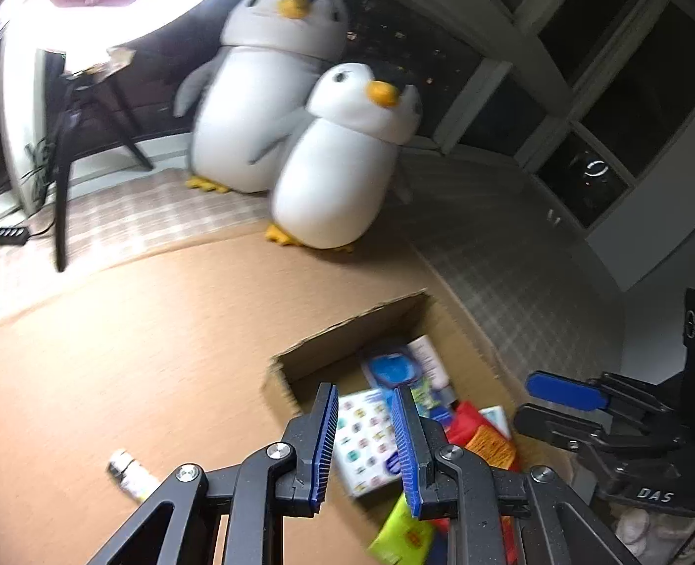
How far from the camera would you say the point at (527, 543) is? No need to be exact.
=> 4 centimeters.
How far is the open cardboard box @ (343, 336) located from the sticker-patterned pack @ (363, 436)? No need to be exact.
=> 8 centimeters.
The red packet @ (482, 436) is how far from the camera? No need to be exact.
=> 19 centimeters.
Where along the depth axis is the patterned lighter @ (133, 475), counting from the camera? No need to be exact.
=> 16 centimeters.
How far from the camera would you say the sticker-patterned pack @ (363, 436) is? No need to be exact.
=> 22 centimeters.
distance camera the open cardboard box @ (343, 336)
No need to be exact.
=> 25 centimeters.
How much farther off is the point at (286, 265) than the green packet @ (403, 539)? No need to be exact.
=> 20 centimeters.
In this picture, how far from the camera is the point at (397, 322)? No need to be exact.
=> 32 centimeters.
